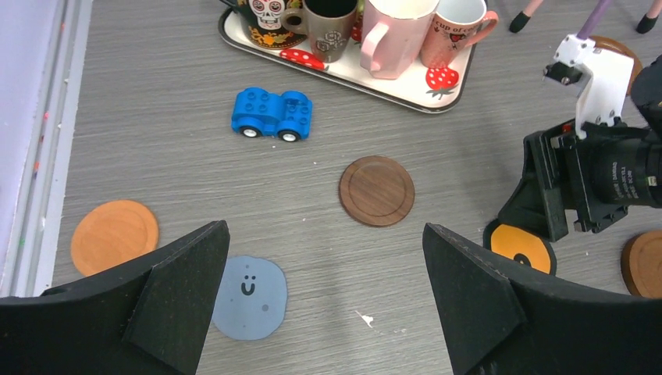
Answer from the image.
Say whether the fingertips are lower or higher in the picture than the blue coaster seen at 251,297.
In the picture, the fingertips appear higher than the blue coaster seen at 251,297.
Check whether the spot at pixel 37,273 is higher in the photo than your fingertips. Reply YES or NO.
NO.
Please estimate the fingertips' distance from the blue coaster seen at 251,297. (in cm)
23.7cm from the fingertips.
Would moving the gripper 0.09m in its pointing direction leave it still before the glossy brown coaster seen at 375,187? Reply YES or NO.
YES
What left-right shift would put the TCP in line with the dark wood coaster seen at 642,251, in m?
0.360m to the right, approximately.
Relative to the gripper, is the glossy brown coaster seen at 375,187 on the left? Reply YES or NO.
NO
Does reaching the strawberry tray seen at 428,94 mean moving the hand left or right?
Easy: right.
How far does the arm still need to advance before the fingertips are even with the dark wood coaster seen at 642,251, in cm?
Something like 10.7cm.
